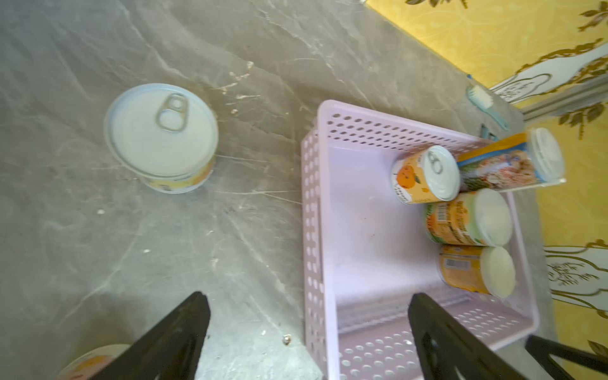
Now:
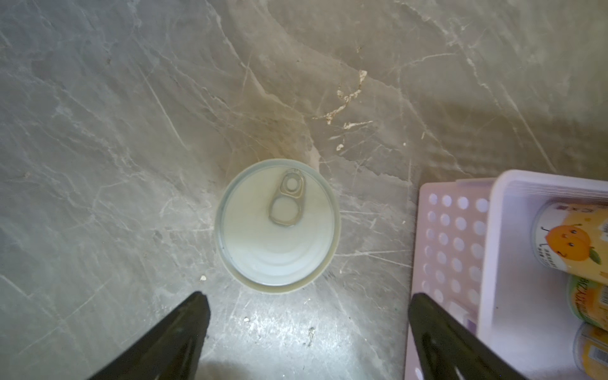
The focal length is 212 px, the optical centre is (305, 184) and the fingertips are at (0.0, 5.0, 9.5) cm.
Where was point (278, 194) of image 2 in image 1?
[164, 108]
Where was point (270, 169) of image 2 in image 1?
[156, 92]
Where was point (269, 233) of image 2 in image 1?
[157, 134]
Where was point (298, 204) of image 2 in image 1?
[183, 118]
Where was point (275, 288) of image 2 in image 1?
[165, 178]
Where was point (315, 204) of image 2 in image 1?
[197, 120]
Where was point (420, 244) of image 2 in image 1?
[302, 181]
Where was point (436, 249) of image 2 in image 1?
[308, 175]
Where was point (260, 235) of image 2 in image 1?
[148, 136]
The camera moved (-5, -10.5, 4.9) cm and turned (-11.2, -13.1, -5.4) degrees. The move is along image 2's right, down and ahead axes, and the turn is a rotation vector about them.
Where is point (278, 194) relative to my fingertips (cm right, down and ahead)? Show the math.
Same point in image 1: (164, 108)
Lens distortion: small
Without the rotation = (164, 108) rotated by (11.2, 13.1, 5.4) degrees = (225, 58)
Parallax in y = 58 − 194 = -136 px
Pixels from centre = 58 − 184 = -126 px
Depth = (focal length × move down − pixels from centre × move ahead) / parallax = (212 × (-10.5) − (-126) × 4.9) / (-136) = (-2226 − (-617.4)) / (-136) = -1608.6 / (-136) = 11.8 cm
Right of the camera = (x − centre x) × depth / focal length = (278 − 305) × 11.8 / 212 = -1.5 cm
Down from the camera = (y − centre y) × depth / focal length = (194 − 184) × 11.8 / 212 = 0.6 cm
From the fingertips = (right, down, depth) − fingertips = (-1.5, 0.6, 11.8) − (0.0, 5.0, 9.5) = (-1.5, -4.4, 2.3) cm
Would closing now pinch that exact spot? no
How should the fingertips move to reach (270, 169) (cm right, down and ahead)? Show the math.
Same point in image 1: (156, 92)
Lens distortion: small
Without the rotation = (156, 92) rotated by (11.2, 13.1, 5.4) degrees = (218, 41)
Parallax in y = 41 − 169 = -128 px
Pixels from centre = 41 − 184 = -143 px
Depth = (focal length × move down − pixels from centre × move ahead) / parallax = (212 × (-10.5) − (-143) × 4.9) / (-128) = (-2226 − (-700.7)) / (-128) = -1525.3 / (-128) = 11.9 cm
Right of the camera = (x − centre x) × depth / focal length = (270 − 305) × 11.9 / 212 = -2.0 cm
Down from the camera = (y − centre y) × depth / focal length = (169 − 184) × 11.9 / 212 = -0.8 cm
From the fingertips = (right, down, depth) − fingertips = (-2.0, -0.8, 11.9) − (0.0, 5.0, 9.5) = (-2.0, -5.8, 2.4) cm
Would closing now pinch that exact spot? no
